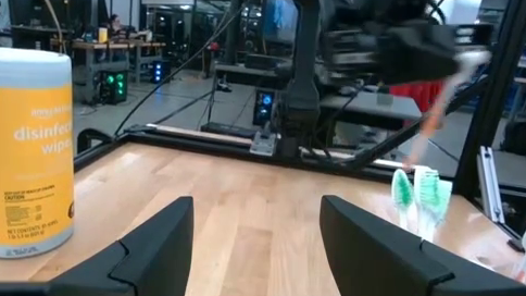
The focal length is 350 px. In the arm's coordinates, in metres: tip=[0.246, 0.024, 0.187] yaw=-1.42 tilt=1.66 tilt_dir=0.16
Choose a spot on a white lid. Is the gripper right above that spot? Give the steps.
White lid: pixel (11, 65)
Going straight down, the gripper lands: below the image
Gap right in the image ~ -0.206 m
Gap up in the image ~ 0.226 m
Image right, in the arm's axes = (cos(yaw), sin(yaw)) = (cos(-1.42), sin(-1.42)) = (0.150, -0.989)
Image up, in the arm's axes = (-sin(yaw), cos(yaw)) = (0.989, 0.150)
Move = gap right * image right + gap up * image up = -0.206 * (0.150, -0.989) + 0.226 * (0.989, 0.150) = (0.193, 0.238) m
Goal = tip + move = (0.246, 0.024) + (0.193, 0.238) = (0.439, 0.262) m
Distance to move = sqrt(0.193**2 + 0.238**2) = 0.306 m
Lined up (within 0.02 m)? 0.306 >= 0.02, so no
